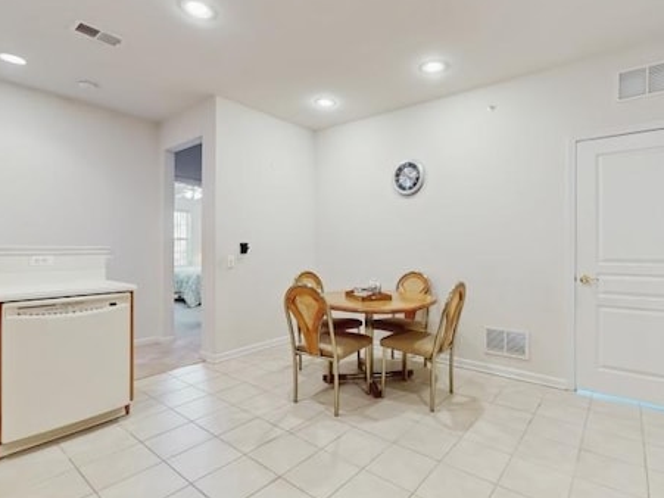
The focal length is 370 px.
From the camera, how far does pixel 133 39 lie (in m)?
2.90

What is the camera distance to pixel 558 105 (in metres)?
2.93

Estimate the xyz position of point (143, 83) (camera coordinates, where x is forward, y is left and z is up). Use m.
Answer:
(3.69, 1.74, 1.56)

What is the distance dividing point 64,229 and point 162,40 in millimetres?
2446

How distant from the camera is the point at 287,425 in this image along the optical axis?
8.29ft

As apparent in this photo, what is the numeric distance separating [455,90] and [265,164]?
2215mm

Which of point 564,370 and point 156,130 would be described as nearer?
point 564,370

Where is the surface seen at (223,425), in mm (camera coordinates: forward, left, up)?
(2578, 704, -1173)

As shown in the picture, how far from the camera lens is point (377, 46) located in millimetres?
2825

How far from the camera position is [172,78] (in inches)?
140

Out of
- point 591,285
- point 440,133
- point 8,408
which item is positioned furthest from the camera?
point 440,133

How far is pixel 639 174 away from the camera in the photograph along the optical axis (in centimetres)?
254

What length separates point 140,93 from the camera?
3953 mm

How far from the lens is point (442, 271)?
3.68 meters

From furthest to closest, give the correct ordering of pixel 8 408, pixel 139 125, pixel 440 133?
pixel 139 125
pixel 440 133
pixel 8 408

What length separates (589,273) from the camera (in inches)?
109

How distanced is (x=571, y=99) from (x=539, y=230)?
1103 millimetres

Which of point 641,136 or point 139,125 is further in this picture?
point 139,125

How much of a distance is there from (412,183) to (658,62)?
2.17 m

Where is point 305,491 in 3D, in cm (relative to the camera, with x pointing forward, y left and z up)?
(184, 11, -118)

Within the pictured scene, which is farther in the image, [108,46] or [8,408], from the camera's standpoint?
[108,46]

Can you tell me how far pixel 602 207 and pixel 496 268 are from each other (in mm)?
983

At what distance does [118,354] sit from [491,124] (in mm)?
3511
